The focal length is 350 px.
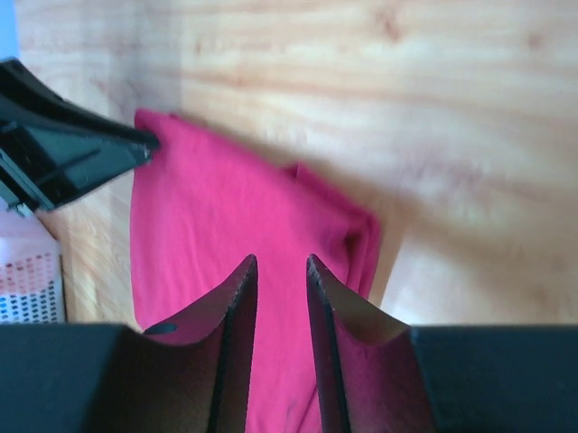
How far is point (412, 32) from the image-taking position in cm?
14.3

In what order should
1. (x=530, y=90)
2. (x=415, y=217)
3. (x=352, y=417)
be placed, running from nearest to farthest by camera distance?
(x=352, y=417) → (x=530, y=90) → (x=415, y=217)

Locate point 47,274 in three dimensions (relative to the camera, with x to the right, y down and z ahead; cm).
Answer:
(-40.2, 10.1, 58.5)

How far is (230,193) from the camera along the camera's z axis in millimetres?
221

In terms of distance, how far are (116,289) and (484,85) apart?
1.457ft

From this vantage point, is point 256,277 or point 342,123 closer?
point 256,277

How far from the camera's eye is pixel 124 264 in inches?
15.97

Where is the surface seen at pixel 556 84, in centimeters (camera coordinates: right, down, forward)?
(9.0, -4.3, 11.4)

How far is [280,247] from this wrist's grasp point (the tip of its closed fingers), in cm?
4.8

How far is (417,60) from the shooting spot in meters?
0.14

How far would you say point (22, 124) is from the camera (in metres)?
0.23

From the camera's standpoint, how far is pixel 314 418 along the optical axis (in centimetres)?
19.5

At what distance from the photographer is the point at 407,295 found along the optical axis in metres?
0.16

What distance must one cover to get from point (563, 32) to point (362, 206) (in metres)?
0.10

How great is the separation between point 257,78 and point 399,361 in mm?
198

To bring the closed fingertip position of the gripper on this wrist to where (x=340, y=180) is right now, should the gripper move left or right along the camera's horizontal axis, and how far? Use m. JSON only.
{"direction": "right", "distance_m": 0.030}

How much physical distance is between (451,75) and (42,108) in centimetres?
27.3

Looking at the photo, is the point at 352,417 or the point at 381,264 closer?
the point at 352,417

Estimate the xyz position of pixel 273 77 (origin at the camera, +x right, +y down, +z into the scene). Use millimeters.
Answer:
(-7, -79, 201)

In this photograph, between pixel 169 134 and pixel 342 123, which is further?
pixel 169 134

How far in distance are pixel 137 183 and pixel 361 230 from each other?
21.1 centimetres

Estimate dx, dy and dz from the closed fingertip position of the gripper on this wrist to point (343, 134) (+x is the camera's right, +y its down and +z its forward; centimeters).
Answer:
(3.0, -6.0, 2.5)

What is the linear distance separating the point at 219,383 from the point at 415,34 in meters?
0.15

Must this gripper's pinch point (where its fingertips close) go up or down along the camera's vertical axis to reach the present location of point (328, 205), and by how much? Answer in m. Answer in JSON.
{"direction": "up", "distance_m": 0.025}

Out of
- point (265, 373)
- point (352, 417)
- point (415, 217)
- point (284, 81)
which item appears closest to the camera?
point (352, 417)

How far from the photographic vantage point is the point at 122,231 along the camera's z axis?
0.39m

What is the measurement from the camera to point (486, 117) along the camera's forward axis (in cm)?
12.9
